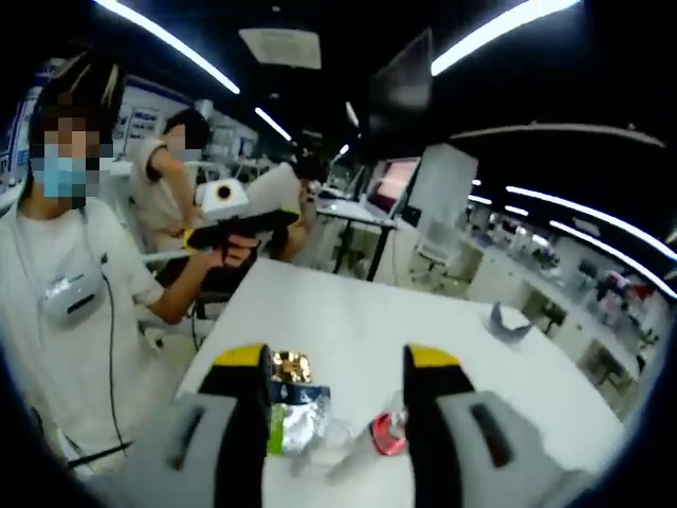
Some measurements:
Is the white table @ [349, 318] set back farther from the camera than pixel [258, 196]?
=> No
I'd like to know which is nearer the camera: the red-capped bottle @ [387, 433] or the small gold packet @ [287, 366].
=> The red-capped bottle is the nearer one.
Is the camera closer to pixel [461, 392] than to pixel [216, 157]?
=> Yes
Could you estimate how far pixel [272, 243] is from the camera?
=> Depth: 159.1 cm.
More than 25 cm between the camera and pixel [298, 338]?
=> Yes
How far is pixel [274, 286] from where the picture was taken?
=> The camera is 51.1 cm from pixel [274, 286].
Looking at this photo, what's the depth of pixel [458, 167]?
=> 413.7 cm from the camera.
